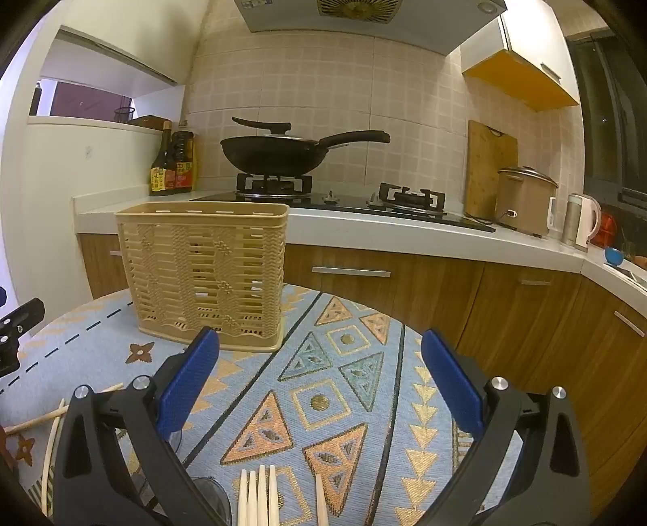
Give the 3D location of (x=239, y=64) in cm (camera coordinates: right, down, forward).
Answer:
(-35.5, -86.1, 77.3)

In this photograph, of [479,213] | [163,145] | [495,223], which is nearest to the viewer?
[163,145]

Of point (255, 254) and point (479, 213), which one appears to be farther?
point (479, 213)

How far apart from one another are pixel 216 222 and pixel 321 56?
101.8cm

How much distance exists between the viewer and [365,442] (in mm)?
157

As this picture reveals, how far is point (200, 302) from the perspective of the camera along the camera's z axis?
22.5 centimetres

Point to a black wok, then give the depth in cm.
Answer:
[279, 154], 56.9 cm

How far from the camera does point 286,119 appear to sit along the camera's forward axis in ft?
2.87

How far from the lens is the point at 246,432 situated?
6.14 inches

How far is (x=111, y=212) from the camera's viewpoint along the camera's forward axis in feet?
1.29

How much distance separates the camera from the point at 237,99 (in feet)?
2.73

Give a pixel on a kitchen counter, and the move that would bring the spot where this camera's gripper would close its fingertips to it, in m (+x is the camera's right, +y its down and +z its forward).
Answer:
[404, 235], offset (0.145, -0.086, 0.289)

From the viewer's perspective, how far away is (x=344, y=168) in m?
0.94

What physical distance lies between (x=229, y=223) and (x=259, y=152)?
44.3 cm

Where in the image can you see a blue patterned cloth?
(336, 405)

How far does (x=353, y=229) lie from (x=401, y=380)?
26.2 centimetres

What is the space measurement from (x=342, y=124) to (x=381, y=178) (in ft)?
0.90

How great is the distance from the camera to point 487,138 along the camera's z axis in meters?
0.86

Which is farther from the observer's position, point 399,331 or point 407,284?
point 407,284

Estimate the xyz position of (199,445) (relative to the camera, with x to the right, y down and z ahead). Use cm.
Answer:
(-9.3, 13.9, 13.4)
